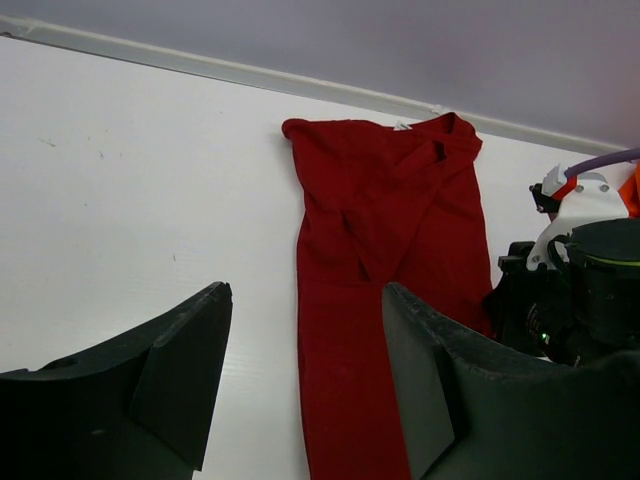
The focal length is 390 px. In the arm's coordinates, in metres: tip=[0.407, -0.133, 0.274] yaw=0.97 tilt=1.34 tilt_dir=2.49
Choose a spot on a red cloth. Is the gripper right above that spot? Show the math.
Red cloth: at (394, 214)
Going straight down, the gripper lands at: (258, 373)
Error right in the picture ~ 0.144 m
Error up in the picture ~ 0.177 m
Picture right, in the arm's axes = (cos(yaw), sin(yaw)) = (cos(0.97), sin(0.97)) = (0.565, 0.825)
Picture up, in the arm's axes = (-sin(yaw), cos(yaw)) = (-0.825, 0.565)
Move = error right * picture right + error up * picture up = 0.144 * (0.565, 0.825) + 0.177 * (-0.825, 0.565) = (-0.065, 0.219) m
Goal = tip + move = (0.407, -0.133) + (-0.065, 0.219) = (0.342, 0.086) m
Distance to move = sqrt((-0.065)**2 + 0.219**2) = 0.228 m
Lined up (within 0.02 m)? 0.228 >= 0.02, so no
